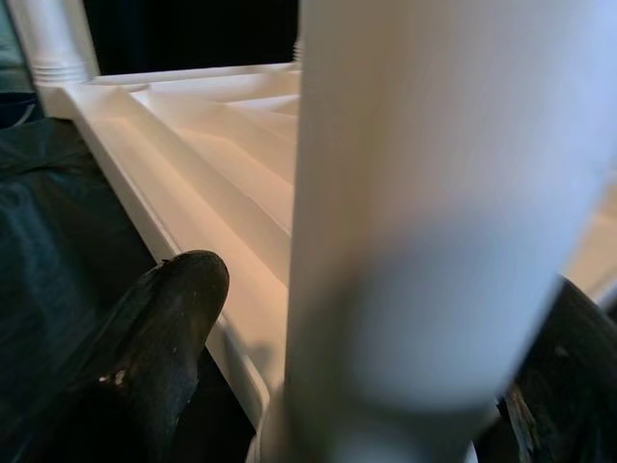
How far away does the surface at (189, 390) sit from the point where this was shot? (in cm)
7.3 centimeters.
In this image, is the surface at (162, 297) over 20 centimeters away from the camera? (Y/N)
N.
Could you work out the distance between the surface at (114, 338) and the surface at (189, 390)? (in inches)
0.8 inches.
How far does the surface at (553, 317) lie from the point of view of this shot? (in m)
0.066 meters.
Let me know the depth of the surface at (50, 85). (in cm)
38.7 centimeters.
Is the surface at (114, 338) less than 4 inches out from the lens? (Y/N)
Y.
